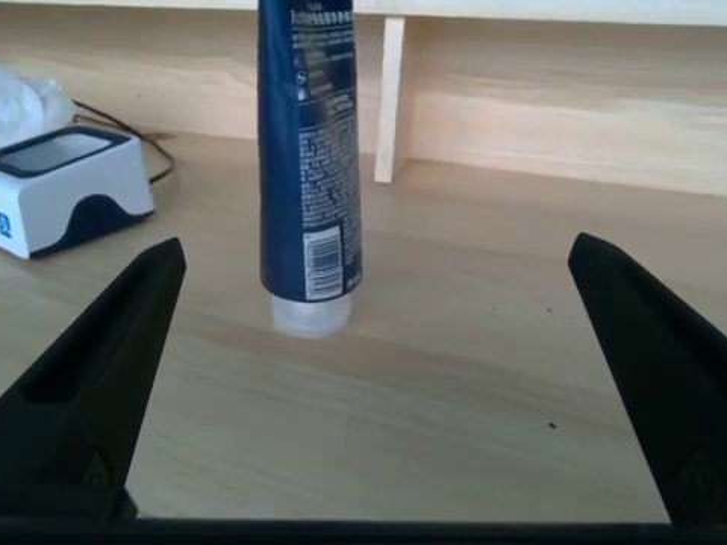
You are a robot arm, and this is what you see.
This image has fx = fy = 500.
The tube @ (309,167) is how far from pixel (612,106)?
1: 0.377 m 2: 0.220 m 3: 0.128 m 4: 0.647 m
1: 0.377 m
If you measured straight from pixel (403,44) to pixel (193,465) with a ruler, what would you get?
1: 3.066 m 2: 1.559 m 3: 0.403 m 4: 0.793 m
3: 0.403 m
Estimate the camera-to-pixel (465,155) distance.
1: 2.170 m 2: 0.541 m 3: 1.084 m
2: 0.541 m
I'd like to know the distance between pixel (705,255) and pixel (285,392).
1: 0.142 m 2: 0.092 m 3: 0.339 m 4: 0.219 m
3: 0.339 m
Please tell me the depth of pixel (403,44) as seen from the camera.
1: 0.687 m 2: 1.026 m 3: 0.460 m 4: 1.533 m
3: 0.460 m
